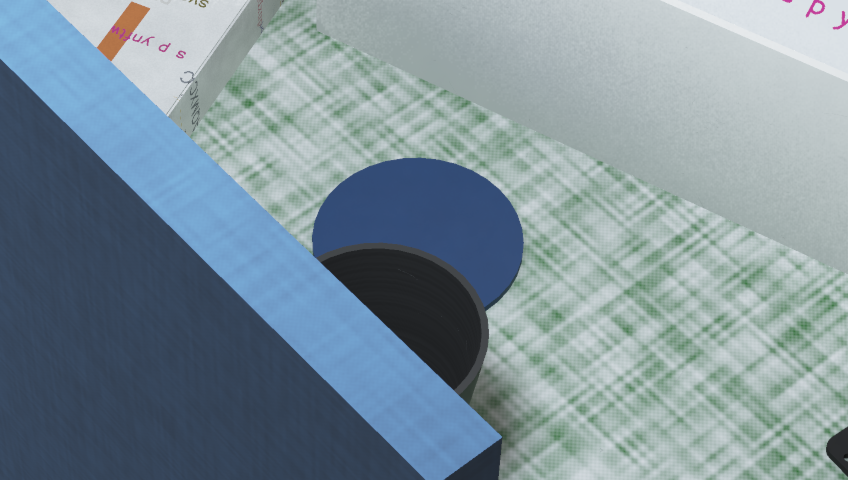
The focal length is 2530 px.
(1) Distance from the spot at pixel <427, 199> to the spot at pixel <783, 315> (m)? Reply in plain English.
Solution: My estimate is 0.172 m.
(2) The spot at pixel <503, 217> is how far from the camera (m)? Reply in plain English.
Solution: I'd estimate 1.165 m.
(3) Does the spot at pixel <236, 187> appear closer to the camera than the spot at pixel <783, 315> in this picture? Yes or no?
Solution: yes
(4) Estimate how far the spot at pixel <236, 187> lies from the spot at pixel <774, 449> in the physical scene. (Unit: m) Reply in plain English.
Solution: roughly 0.550 m
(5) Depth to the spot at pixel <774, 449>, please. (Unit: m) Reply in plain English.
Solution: About 1.095 m from the camera.
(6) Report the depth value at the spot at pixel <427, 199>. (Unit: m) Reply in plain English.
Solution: 1.170 m, roughly.
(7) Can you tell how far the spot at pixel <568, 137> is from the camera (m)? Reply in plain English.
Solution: I'd say 1.193 m.
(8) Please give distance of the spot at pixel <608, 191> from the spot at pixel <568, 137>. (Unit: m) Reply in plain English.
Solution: Looks like 0.034 m.
